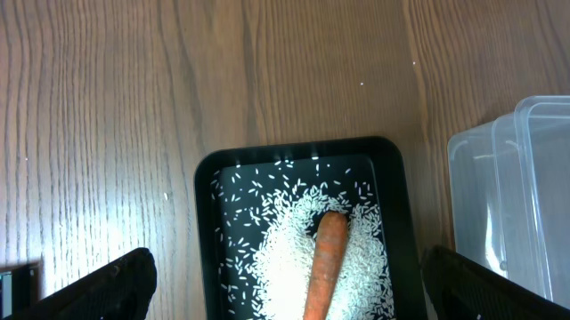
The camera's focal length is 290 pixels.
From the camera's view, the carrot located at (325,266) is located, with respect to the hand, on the right.
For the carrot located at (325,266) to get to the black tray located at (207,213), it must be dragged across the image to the left.
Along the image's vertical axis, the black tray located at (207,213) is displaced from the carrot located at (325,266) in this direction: up.
